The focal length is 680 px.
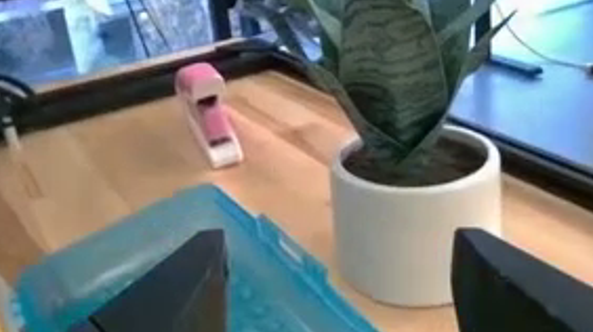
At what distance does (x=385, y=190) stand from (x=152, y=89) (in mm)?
496

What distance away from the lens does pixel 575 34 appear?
11.734 ft

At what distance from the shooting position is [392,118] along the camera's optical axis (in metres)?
0.366

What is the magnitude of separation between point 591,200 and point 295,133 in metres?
0.276

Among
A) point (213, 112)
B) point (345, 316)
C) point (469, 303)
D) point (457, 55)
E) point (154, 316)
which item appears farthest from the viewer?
point (213, 112)

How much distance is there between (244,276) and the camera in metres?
0.392

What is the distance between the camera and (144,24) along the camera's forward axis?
3.413 metres

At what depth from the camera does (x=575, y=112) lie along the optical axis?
107.03 inches

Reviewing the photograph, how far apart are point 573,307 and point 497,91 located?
3.097m

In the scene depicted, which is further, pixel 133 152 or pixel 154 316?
pixel 133 152

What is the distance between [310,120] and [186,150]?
12.8 cm

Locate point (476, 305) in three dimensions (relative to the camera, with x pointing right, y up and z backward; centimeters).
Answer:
(2.5, -1.9, -9.6)

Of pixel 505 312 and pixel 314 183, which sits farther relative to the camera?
pixel 314 183

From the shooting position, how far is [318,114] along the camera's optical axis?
691 millimetres

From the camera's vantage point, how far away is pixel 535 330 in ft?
0.261

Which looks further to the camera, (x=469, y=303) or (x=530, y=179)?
(x=530, y=179)

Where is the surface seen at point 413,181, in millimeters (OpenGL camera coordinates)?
(65, -8, -384)

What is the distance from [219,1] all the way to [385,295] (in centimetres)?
262.1

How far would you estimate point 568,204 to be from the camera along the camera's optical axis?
476 mm

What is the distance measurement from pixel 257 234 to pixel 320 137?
0.258 metres

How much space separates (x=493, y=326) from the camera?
9.1 centimetres

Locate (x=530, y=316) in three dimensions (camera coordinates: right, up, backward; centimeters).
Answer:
(2.7, -1.7, -8.0)

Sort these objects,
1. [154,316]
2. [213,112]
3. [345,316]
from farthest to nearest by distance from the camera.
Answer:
[213,112] > [345,316] > [154,316]
